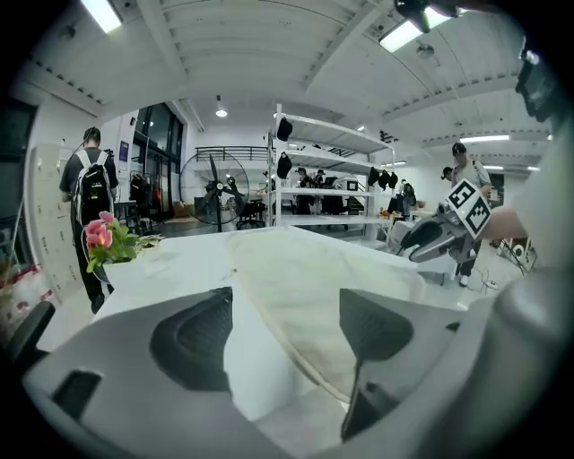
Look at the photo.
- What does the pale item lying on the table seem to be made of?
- Soft fabric.
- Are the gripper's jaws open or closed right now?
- They are open.
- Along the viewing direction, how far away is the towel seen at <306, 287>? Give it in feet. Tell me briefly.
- About 0.8 ft from the camera.
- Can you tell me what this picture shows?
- A fisheye view past gray gripper jaws shows a pale cloth on a white table, with pink flowers to the left and people, a large fan and white shelves in a bright workshop behind.
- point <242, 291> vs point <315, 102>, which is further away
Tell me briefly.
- Point <315, 102> lies farther out.
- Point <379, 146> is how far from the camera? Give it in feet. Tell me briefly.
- Around 5.9 ft.
